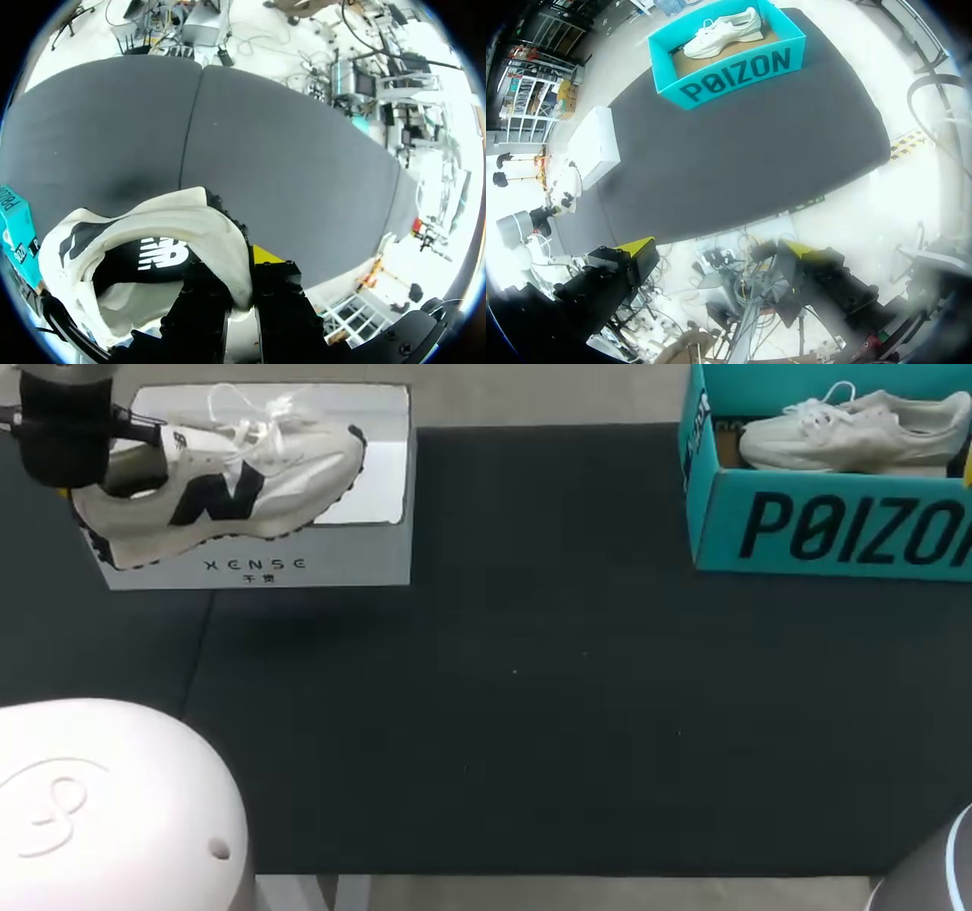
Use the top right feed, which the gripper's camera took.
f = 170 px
Q: In this picture, how far from the camera is the white shoebox @ (598, 142)?
A: 20.4in.
Q: Range to the teal shoebox @ (728, 53)?
A: 17.9in.
Q: Guess how far the spot at (746, 309) is from the lens.
A: 34.7in.
Q: If I'm looking through this camera, how far away is the spot at (821, 246)?
A: 44.4in.
Q: Compare the spot at (631, 183) with the spot at (754, 66): which one is closer to the camera?
A: The spot at (754, 66).
